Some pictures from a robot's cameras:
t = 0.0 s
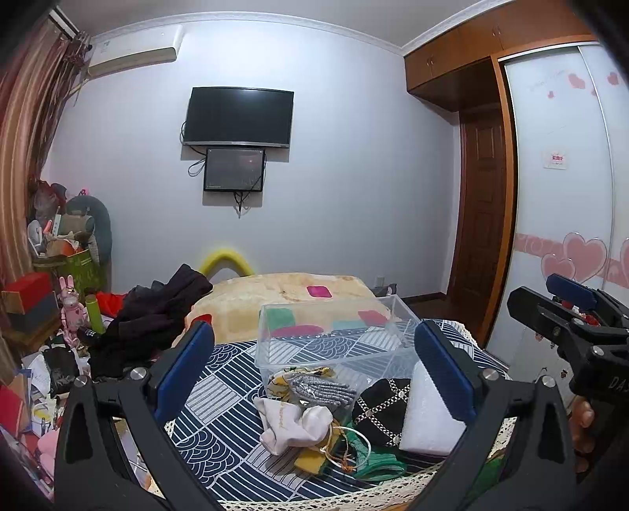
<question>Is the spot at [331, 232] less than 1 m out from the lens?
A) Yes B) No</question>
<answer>B)</answer>
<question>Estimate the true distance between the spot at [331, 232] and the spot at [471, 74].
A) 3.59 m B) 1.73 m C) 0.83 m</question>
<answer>B)</answer>
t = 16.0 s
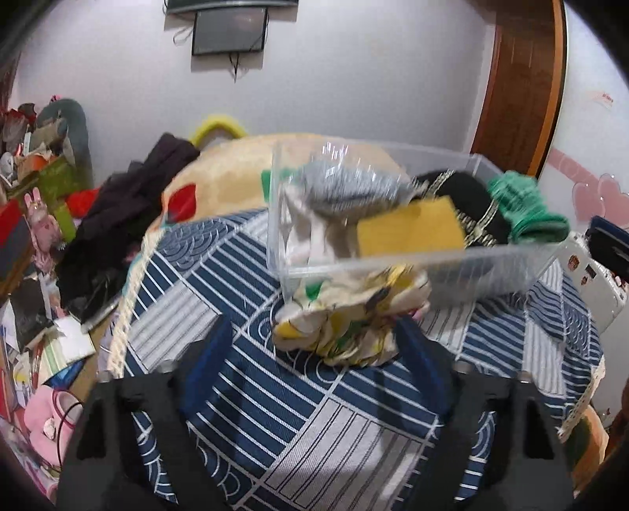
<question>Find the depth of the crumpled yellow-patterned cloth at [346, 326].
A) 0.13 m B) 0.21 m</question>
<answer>A)</answer>
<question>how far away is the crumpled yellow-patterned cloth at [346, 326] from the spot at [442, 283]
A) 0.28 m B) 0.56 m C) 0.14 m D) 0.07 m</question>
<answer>D)</answer>
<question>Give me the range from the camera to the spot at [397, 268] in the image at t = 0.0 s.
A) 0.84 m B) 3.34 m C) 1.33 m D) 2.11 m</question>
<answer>D)</answer>
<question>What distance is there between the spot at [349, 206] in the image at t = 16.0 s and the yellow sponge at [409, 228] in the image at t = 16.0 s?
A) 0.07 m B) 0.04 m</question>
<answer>B)</answer>
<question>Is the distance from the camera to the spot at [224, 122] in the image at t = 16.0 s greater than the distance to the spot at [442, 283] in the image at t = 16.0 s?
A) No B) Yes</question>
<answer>B)</answer>
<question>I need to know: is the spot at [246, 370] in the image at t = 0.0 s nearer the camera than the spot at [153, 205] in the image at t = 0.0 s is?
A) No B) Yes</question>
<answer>B)</answer>
